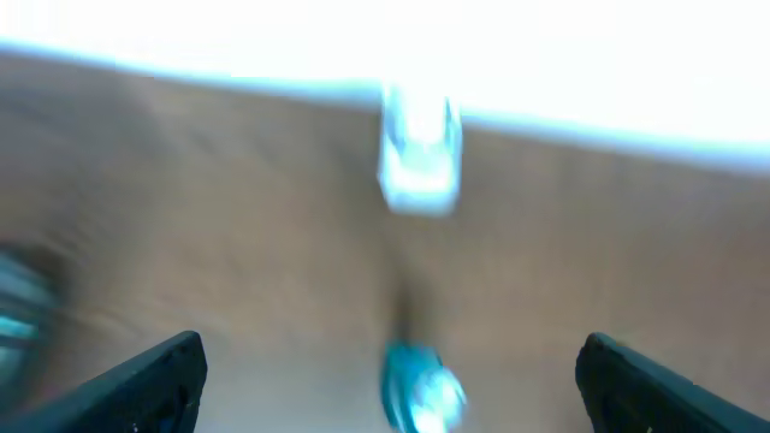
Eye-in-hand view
<question>The gripper tips — how far from the scanner at x=418, y=149? Report lengths in cm.</question>
<answer>40.9</answer>
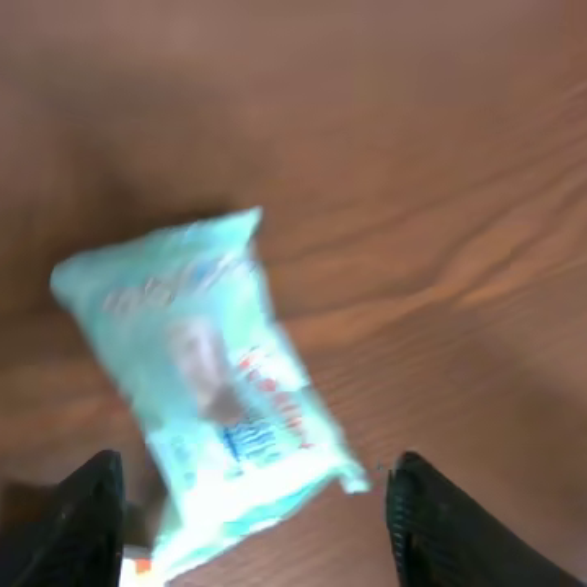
<question>The gripper tips — how far from the mint-green packet? Report lengths in cm.</question>
<answer>9.9</answer>
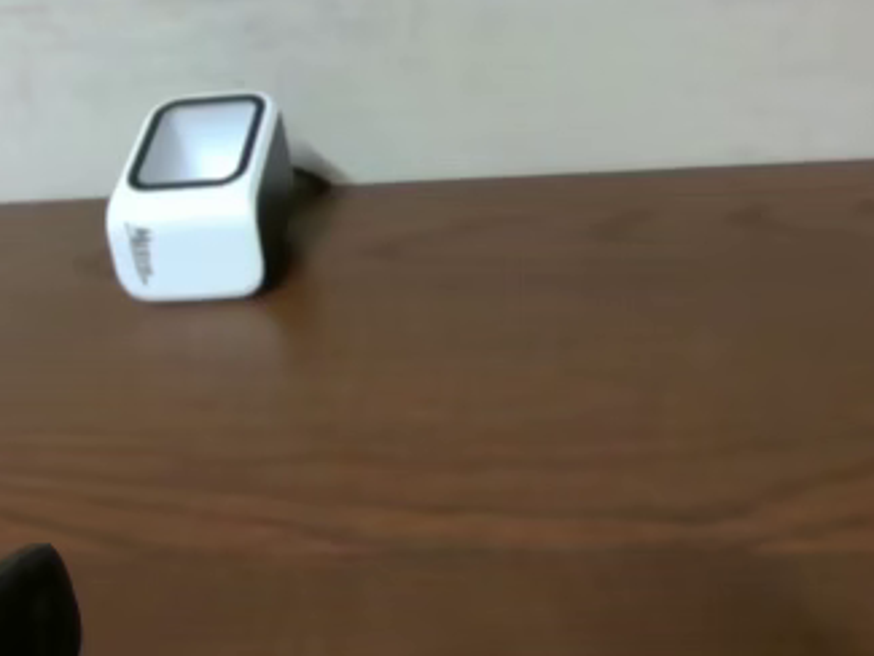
<question>The gripper tips — how far from the scanner at x=197, y=232? Report lengths in cm.</question>
<answer>41.6</answer>
